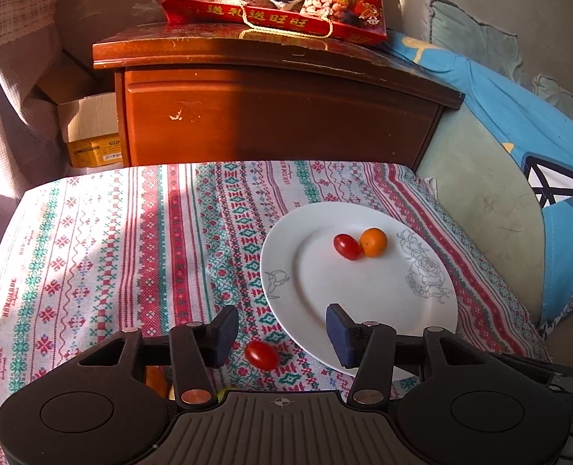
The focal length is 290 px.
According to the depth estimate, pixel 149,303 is 8.5 in from the camera.
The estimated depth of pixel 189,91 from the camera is 11.5 in.
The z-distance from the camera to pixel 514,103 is 10.7 in.
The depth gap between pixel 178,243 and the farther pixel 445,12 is 7.2 in.
